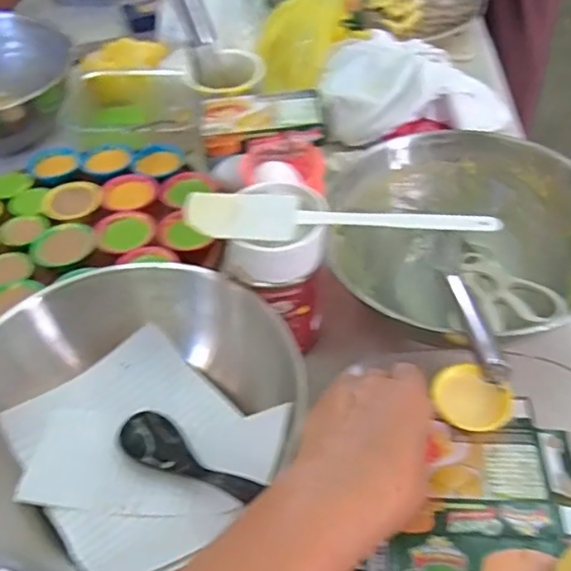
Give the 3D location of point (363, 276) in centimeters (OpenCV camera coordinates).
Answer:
(7.5, -0.8, 58.6)

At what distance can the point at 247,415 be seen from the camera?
18.25 inches

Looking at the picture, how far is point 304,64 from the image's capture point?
74.4cm

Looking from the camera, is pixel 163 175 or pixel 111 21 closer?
pixel 163 175

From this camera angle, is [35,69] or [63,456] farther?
[35,69]

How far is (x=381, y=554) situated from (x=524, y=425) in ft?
0.473

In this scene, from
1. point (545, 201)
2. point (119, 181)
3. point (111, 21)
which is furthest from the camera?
point (111, 21)

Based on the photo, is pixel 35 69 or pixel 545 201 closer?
pixel 545 201

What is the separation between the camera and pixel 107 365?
0.513 m

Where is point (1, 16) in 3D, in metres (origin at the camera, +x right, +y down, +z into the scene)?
(-0.350, -0.332, 0.770)

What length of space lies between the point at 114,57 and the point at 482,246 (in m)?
0.550

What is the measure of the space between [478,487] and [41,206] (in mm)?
500

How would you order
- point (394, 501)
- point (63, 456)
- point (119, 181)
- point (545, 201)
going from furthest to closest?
point (119, 181)
point (545, 201)
point (63, 456)
point (394, 501)

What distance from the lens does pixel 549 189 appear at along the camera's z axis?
570 millimetres

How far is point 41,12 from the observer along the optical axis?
3.313ft

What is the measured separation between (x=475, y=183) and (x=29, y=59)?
0.572 m

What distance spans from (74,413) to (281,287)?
0.187 metres

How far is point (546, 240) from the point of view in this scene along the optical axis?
1.890 ft

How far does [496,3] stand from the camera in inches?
52.32

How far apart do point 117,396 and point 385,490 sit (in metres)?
0.262

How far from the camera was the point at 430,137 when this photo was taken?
0.598m

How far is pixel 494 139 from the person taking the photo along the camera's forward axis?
0.587 meters

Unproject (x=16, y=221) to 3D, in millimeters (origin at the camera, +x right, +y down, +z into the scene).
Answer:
(-271, -65, 632)
